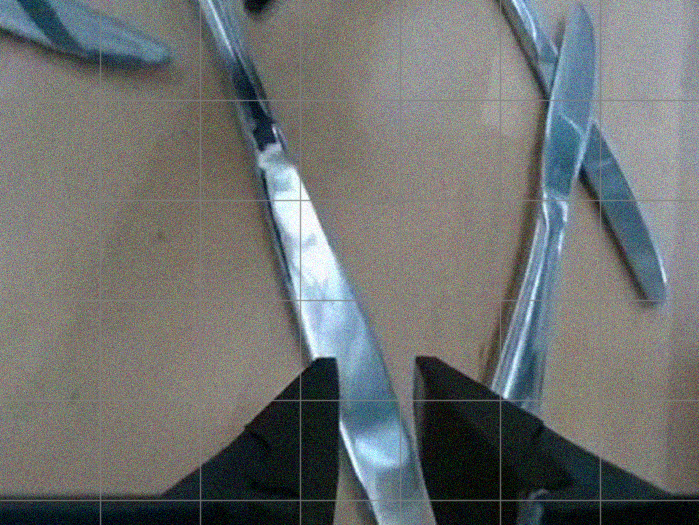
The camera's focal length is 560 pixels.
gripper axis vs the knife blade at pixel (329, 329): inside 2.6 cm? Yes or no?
yes
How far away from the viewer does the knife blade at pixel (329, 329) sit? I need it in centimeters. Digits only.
15.4
